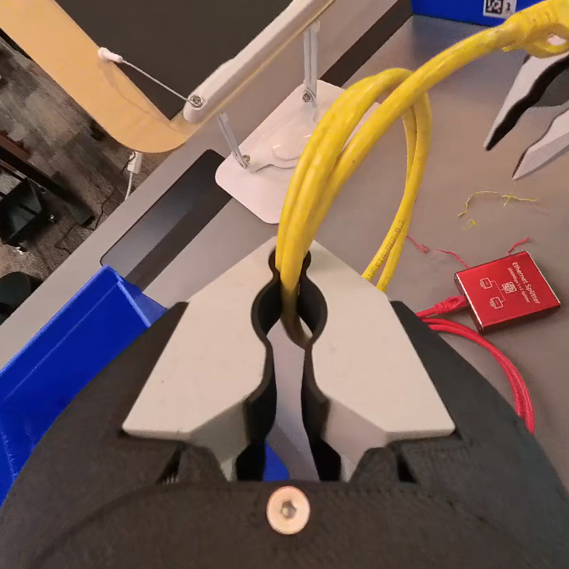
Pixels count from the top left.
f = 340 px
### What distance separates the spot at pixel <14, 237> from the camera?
roughly 177.0cm

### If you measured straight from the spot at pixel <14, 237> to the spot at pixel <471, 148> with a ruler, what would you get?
roughly 211.0cm

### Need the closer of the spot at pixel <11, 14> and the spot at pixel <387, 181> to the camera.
the spot at pixel <11, 14>

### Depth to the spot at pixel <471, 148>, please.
roughly 38.7cm

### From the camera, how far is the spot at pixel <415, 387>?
roughly 7.2cm

